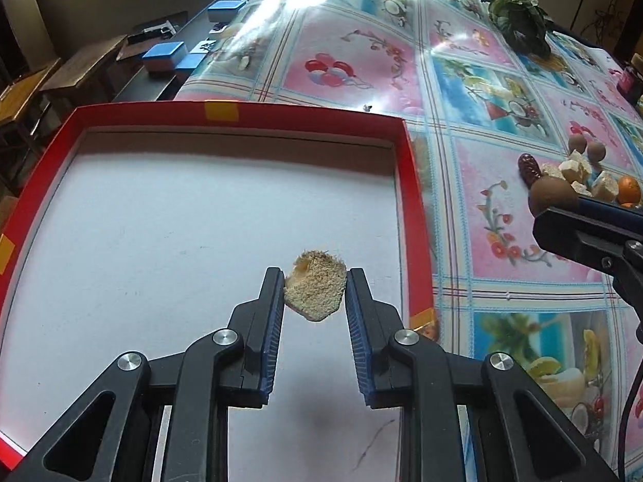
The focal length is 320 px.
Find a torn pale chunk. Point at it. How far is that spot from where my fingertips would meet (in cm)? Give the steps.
Where the fingertips would meet: pixel (312, 286), depth ≈ 13.1 cm
Torn pale chunk: pixel (315, 284), depth ≈ 11.7 cm
Ahead = object depth − fingertip depth = 11.7 − 13.1 = -1.4 cm
Right of the fingertips ≈ 0.1 cm
Down from the fingertips ≈ -0.4 cm
Straight-line distance = √(ahead² + right² + down²) = √((-1.4)² + 0.1² + (-0.4)²) = 1.5 cm
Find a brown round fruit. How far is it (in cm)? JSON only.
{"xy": [549, 191], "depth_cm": 11.2}
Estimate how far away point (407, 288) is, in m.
0.16
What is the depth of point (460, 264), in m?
0.18
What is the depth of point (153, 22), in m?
1.02
